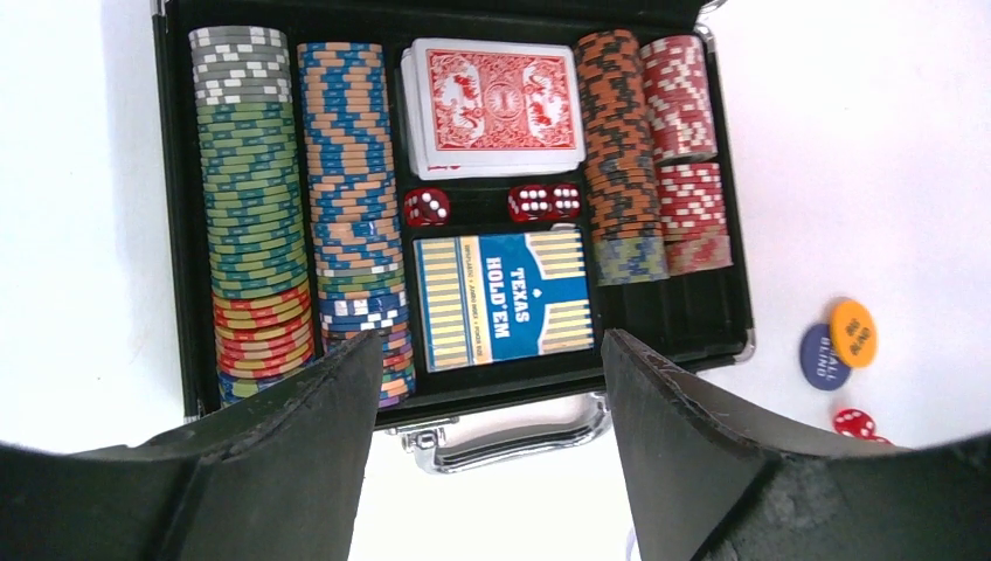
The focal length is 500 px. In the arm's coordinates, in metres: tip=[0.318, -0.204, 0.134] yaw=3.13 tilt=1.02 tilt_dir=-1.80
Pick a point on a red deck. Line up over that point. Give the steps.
Red deck: pixel (496, 105)
Spot straight below the gripper: (428, 340)
Offset right in the picture: about 0.034 m
Offset up in the picture: about 0.120 m
Picture right, in the arm's axes = (cos(yaw), sin(yaw)) = (cos(3.13), sin(3.13)) = (-1.000, 0.012)
Picture up, in the arm's axes = (-sin(yaw), cos(yaw)) = (-0.012, -1.000)
Move = offset right * picture right + offset up * picture up = 0.034 * (-1.000, 0.012) + 0.120 * (-0.012, -1.000) = (-0.035, -0.120) m
New position = tip + move = (0.318, -0.204) + (-0.035, -0.120) = (0.283, -0.324) m
Length of the move = sqrt((-0.035)^2 + (-0.120)^2) = 0.125 m
Lined up already (within 0.02 m)? 0.125 >= 0.02, so no
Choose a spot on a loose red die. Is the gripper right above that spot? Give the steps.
Loose red die: pixel (853, 422)
Spot straight below the gripper: (428, 340)
Offset right in the picture: about 0.303 m
Offset up in the picture: about -0.060 m
Picture right, in the arm's axes = (cos(yaw), sin(yaw)) = (cos(3.13), sin(3.13)) = (-1.000, 0.012)
Picture up, in the arm's axes = (-sin(yaw), cos(yaw)) = (-0.012, -1.000)
Move = offset right * picture right + offset up * picture up = 0.303 * (-1.000, 0.012) + (-0.060) * (-0.012, -1.000) = (-0.302, 0.064) m
New position = tip + move = (0.318, -0.204) + (-0.302, 0.064) = (0.016, -0.140) m
Length of the move = sqrt((-0.302)^2 + 0.064^2) = 0.309 m
Lined up (within 0.02 m)? 0.309 >= 0.02, so no
